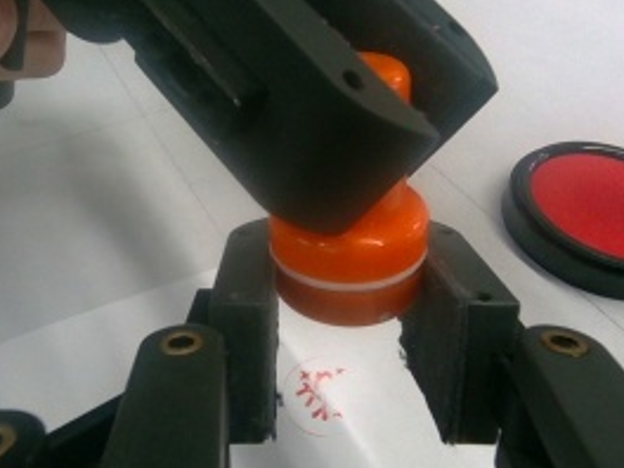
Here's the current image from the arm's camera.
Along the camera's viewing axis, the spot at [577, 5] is 324mm out.
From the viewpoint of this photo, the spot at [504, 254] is 182mm away.
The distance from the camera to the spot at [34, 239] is 177mm.
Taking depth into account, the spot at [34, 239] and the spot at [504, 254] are 165mm apart.
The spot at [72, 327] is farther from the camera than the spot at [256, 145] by 74mm.
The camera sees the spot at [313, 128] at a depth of 75mm.
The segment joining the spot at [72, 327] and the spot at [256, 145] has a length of 107mm.
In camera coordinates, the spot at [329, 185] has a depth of 80mm.
